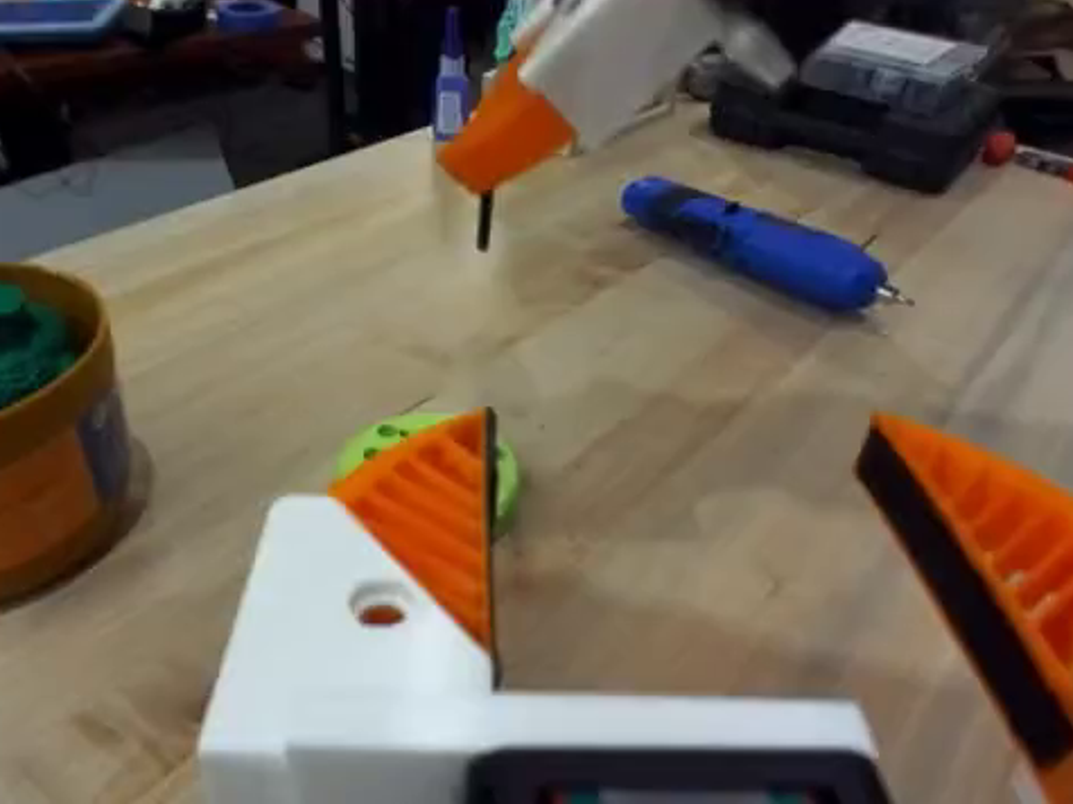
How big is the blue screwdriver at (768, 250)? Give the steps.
Real size ≈ 22.3 cm
Edges: (621, 198), (910, 301)
Size in the image = sqrt((910 - 621)^2 + (301 - 198)^2) = 307 px
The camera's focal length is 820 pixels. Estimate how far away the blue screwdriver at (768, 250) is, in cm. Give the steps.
Depth = focal length * real size / size in the image = 820 * 22.3 / 307 = 59.6 cm
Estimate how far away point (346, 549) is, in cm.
11.9
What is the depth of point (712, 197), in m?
0.62
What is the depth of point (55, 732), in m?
0.31
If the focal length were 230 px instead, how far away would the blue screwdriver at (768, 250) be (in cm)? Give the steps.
Depth = focal length * real size / size in the image = 230 * 22.3 / 307 = 16.7 cm
